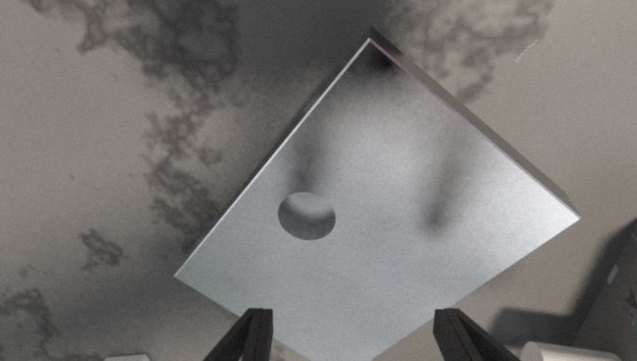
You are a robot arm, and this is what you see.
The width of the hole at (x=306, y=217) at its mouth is 0.016 meters.
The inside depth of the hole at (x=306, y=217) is 0.006 meters.
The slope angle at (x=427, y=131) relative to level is 0°.
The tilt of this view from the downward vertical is 32°.
